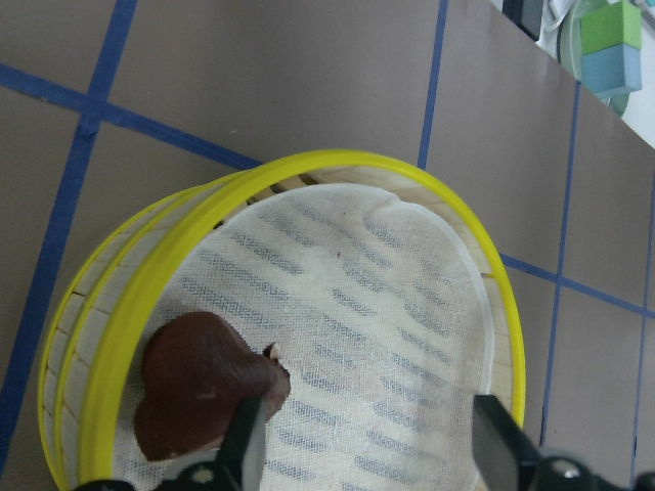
Q: Estimate how far from the lens the spot at (122, 276) is.
Options: 8.4 cm | 17.0 cm
A: 17.0 cm
Q: depth check: the spot at (343, 213) beyond the spot at (328, 43)?
Options: No | Yes
A: No
Q: Depth reading at the spot at (256, 470)?
Options: 13.7 cm | 6.9 cm
A: 13.7 cm
Q: Okay, the spot at (531, 462) versus the spot at (219, 386): which one's closer to the camera?
Options: the spot at (531, 462) | the spot at (219, 386)
A: the spot at (531, 462)
Q: Estimate the distance between the camera and the spot at (81, 281).
Options: 12.9 cm | 22.9 cm
A: 22.9 cm
